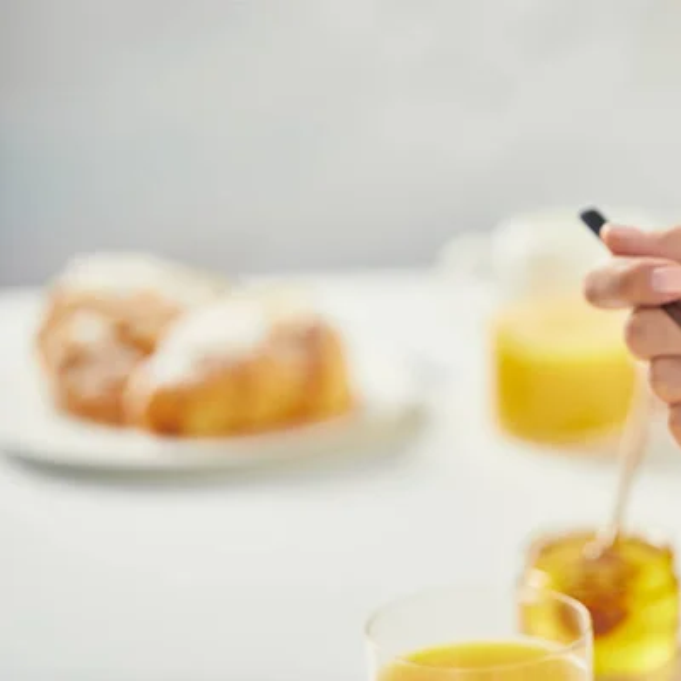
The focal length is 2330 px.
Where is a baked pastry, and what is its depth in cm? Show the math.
Pixel: (240, 370)
Edges: (125, 392), (343, 351)
Size in pixels = sqrt((343 - 125)**2 + (392 - 351)**2) = 222 px
Actual size ~ 11.9 cm
Depth = focal length * actual size / size in pixels = 2330 * 11.9 / 222 = 124.9 cm
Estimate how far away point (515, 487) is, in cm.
119.7
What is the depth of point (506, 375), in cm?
127.2
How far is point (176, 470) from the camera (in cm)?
122.9
